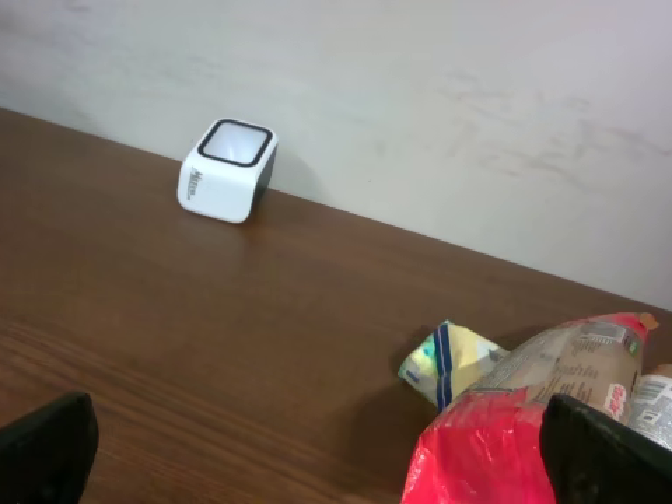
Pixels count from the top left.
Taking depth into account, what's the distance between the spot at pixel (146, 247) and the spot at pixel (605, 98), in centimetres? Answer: 53.2 cm
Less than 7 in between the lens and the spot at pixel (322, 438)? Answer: No
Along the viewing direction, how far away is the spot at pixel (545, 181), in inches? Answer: 22.7 in
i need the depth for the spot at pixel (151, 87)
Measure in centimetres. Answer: 63.4 cm
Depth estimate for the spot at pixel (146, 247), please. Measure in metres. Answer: 0.450 m
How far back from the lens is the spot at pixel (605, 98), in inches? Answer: 20.7 in
